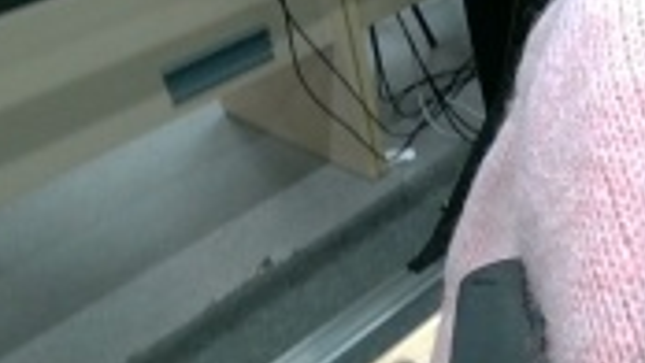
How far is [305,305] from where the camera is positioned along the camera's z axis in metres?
1.454

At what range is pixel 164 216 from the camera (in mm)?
1792

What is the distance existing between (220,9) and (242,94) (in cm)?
58.3

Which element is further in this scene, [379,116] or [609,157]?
[379,116]

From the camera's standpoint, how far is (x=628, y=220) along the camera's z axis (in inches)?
3.57

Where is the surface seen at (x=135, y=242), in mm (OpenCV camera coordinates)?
(-365, 129, 1733)

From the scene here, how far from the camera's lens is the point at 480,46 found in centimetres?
146.9

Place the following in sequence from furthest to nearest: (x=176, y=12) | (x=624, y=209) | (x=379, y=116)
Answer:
(x=379, y=116), (x=176, y=12), (x=624, y=209)

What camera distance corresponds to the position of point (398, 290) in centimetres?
143.6

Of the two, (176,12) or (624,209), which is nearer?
(624,209)

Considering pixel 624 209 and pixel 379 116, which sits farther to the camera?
pixel 379 116

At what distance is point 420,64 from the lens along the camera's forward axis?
2.016 m

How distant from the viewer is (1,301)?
5.434ft

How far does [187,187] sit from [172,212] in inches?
3.73

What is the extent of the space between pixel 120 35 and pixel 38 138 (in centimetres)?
19.9

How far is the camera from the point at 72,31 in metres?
1.312

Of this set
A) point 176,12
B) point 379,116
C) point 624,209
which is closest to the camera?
point 624,209

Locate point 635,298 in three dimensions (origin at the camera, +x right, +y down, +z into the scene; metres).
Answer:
(0.036, 0.013, 0.086)

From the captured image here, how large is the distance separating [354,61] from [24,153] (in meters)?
0.624

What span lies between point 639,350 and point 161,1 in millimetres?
1355

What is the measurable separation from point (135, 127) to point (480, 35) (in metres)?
0.606

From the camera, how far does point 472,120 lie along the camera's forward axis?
1.867m

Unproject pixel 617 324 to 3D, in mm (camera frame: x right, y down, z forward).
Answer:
(33, 16, 85)
